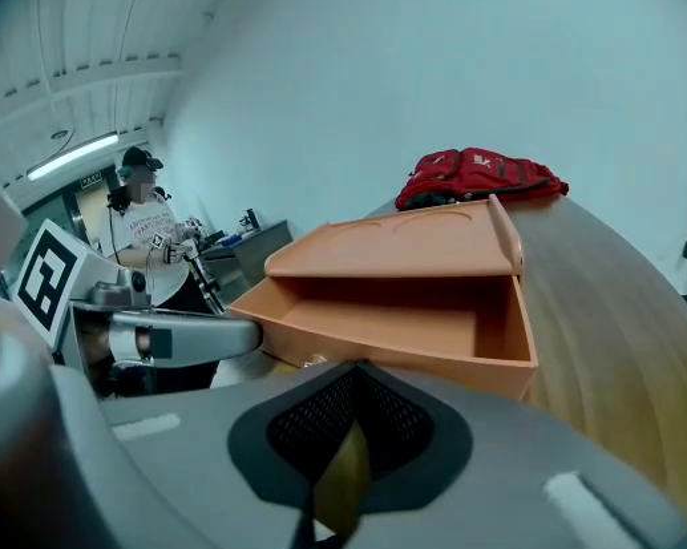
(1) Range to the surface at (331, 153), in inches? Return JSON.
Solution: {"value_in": 38.3}
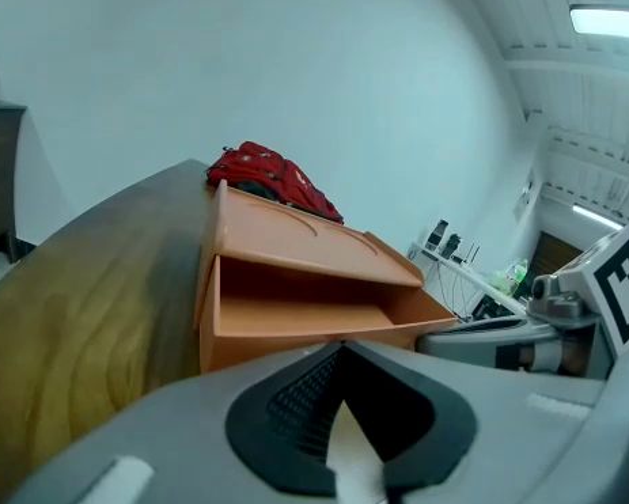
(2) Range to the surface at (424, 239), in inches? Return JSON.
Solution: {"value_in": 59.5}
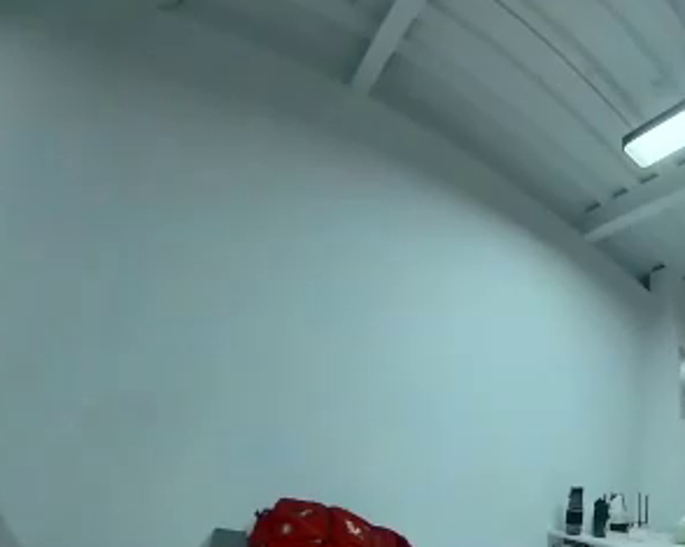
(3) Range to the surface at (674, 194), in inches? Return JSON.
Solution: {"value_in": 57.9}
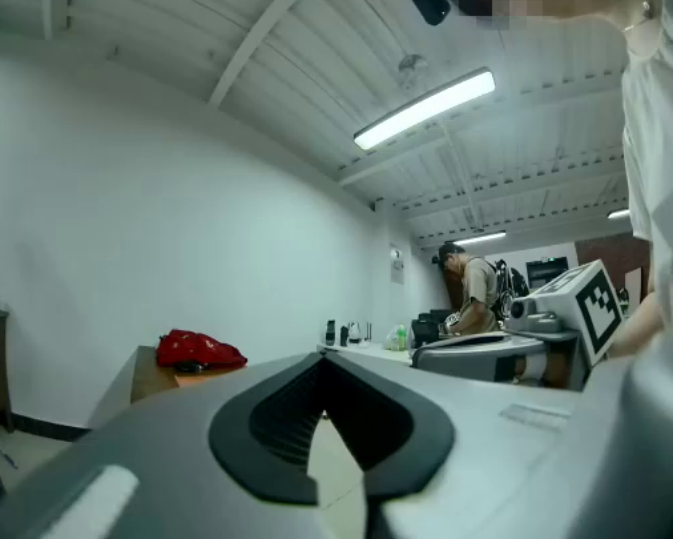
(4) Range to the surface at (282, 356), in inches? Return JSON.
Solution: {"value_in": 63.7}
